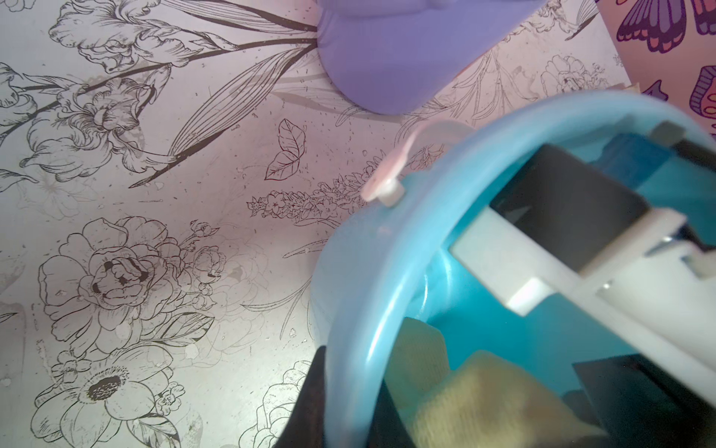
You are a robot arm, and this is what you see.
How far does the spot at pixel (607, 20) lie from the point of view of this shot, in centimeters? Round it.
45 centimeters.

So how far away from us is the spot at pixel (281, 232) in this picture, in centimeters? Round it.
25 centimeters.

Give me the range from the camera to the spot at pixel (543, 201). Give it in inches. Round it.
3 inches.

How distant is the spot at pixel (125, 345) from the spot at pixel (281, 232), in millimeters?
156 millimeters.

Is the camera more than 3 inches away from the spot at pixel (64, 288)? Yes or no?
Yes.

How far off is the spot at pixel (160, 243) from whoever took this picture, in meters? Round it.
0.23 meters.

